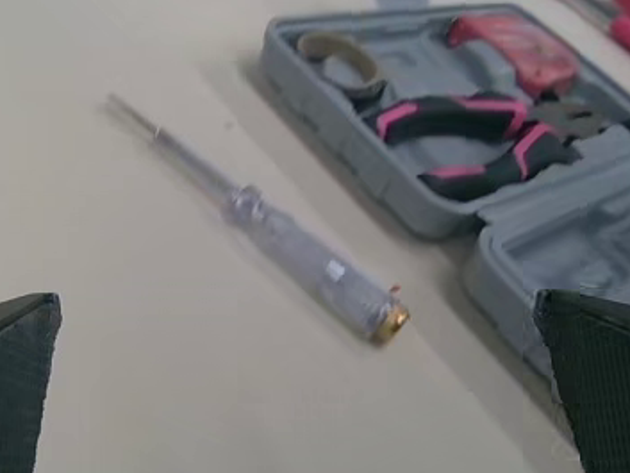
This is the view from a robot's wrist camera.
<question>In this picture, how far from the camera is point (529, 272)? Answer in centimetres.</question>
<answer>about 25.4cm</answer>
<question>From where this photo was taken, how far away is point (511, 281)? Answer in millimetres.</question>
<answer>about 231mm</answer>
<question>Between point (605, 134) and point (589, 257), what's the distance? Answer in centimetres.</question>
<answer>about 10.1cm</answer>
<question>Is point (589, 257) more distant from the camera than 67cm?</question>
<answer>no</answer>
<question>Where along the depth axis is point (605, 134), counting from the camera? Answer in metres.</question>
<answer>about 0.354m</answer>
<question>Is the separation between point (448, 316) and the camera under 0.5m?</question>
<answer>yes</answer>
